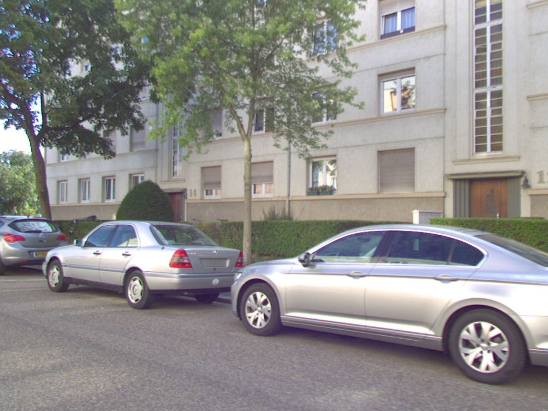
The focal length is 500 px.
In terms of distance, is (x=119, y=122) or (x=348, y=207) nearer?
(x=348, y=207)

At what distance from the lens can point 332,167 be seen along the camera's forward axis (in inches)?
876

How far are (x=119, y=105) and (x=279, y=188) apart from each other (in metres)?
7.93

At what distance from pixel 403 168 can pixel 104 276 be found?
13752mm

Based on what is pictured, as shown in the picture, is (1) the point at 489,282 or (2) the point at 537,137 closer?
(1) the point at 489,282

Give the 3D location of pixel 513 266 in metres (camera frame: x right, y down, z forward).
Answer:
(2.19, 0.54, 4.59)

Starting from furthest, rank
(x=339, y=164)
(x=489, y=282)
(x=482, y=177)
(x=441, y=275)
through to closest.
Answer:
1. (x=339, y=164)
2. (x=482, y=177)
3. (x=441, y=275)
4. (x=489, y=282)

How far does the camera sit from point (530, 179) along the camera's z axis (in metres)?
16.5

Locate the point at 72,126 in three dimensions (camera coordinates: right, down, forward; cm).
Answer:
(-943, -358, 2359)

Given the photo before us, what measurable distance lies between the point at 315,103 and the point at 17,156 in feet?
211

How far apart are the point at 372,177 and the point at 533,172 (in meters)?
5.93

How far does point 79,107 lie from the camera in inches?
849

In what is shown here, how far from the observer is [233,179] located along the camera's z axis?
25497 mm

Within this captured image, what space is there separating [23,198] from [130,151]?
32445 millimetres

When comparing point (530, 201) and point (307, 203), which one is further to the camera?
point (307, 203)

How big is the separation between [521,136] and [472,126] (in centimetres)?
183

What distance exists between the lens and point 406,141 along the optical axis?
63.3 feet

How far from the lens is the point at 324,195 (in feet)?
71.0

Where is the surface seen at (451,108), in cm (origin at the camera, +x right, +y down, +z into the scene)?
(647, -344, 1833)

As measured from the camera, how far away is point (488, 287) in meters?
4.53

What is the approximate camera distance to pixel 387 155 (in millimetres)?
19787

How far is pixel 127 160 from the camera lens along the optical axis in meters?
31.7

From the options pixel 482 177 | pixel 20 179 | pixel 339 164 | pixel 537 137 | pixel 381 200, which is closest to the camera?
pixel 537 137
